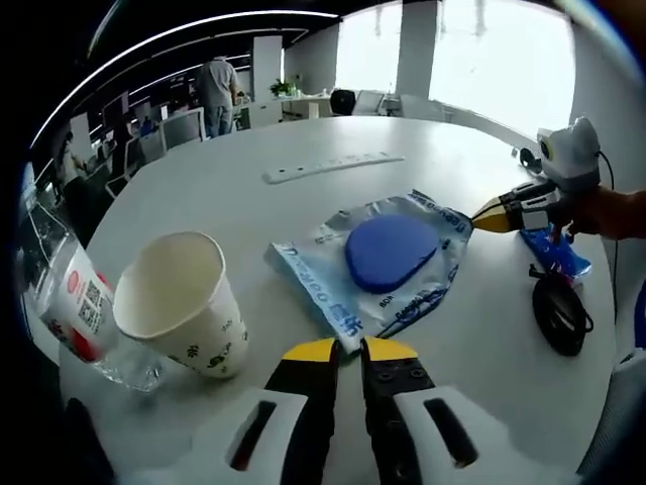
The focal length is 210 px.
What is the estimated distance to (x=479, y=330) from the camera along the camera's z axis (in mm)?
144

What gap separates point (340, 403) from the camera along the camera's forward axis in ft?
0.355

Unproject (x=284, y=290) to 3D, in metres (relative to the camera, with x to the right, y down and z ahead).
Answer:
(-0.049, 0.035, 0.171)

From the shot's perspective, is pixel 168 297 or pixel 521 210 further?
pixel 521 210

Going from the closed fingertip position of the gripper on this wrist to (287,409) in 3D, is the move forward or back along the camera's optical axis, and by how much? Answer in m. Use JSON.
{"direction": "back", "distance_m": 0.070}

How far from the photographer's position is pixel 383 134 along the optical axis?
0.598m

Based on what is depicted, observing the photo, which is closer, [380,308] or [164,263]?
[164,263]

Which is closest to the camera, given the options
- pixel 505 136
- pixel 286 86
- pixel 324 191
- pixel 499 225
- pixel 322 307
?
pixel 322 307

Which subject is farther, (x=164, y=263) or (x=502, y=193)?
(x=502, y=193)

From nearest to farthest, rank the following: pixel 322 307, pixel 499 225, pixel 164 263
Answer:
pixel 164 263 < pixel 322 307 < pixel 499 225

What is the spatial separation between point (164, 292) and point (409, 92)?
3.219 meters

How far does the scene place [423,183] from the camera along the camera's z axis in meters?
0.339

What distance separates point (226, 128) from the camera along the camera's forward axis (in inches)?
72.19

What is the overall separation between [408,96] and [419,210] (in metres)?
1.418

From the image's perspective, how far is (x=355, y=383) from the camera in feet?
0.390

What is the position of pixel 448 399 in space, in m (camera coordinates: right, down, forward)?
(0.037, 0.052, 0.053)

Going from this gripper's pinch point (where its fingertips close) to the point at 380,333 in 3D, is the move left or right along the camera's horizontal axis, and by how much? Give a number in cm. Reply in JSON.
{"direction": "right", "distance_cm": 2.9}

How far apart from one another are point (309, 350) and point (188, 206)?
30.7 cm

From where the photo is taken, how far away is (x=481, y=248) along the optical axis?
222 mm

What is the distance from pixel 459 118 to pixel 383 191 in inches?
95.00

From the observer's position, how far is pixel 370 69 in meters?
2.542

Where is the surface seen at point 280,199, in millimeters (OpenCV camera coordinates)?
(-85, -67, 277)

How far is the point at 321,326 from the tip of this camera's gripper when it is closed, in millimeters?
29

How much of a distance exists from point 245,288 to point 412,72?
3197 millimetres

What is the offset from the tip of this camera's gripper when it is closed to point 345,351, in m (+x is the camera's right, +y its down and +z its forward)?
(0.005, 0.019, 0.009)

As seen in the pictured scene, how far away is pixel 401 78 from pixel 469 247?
3.197 metres

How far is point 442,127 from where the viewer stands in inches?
36.75
